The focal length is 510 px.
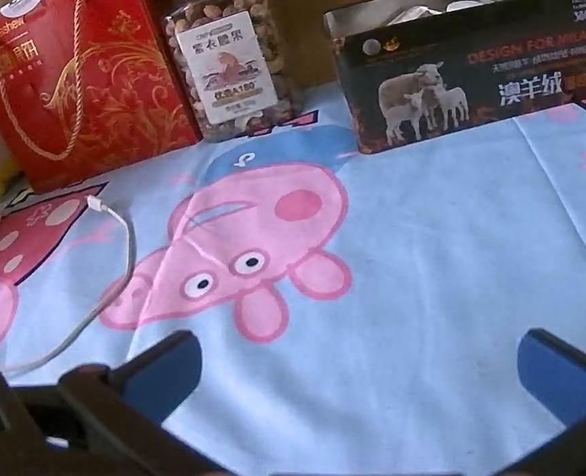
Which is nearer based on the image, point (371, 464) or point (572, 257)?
point (371, 464)

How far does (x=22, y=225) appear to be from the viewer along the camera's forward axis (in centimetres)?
43.5

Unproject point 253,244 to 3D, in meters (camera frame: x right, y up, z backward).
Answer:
(-0.023, -0.004, -0.294)

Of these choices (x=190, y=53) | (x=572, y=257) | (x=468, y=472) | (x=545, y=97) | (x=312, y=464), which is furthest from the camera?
(x=190, y=53)

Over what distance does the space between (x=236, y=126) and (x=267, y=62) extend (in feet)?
0.21

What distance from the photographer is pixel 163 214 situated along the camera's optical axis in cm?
35.5

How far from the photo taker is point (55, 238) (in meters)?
0.39

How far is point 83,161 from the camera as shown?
18.16 inches

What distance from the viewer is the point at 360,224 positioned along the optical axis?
277 mm

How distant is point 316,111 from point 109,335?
253 millimetres

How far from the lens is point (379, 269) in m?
0.24

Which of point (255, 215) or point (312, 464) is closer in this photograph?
point (312, 464)

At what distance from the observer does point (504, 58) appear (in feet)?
0.96

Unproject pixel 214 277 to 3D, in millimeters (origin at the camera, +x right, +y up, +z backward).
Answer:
(-44, -22, -280)

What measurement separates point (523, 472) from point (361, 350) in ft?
0.50

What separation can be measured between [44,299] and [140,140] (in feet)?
0.62

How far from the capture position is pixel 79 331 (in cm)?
27.9

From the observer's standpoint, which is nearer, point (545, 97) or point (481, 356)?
point (481, 356)

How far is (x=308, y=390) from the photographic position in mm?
204

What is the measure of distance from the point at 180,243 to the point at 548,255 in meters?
0.22

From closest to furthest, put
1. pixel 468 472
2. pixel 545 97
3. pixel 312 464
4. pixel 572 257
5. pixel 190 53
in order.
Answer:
pixel 468 472 → pixel 312 464 → pixel 572 257 → pixel 545 97 → pixel 190 53

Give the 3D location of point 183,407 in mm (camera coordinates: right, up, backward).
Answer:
(-51, -75, -216)

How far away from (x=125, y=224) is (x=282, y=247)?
142 millimetres
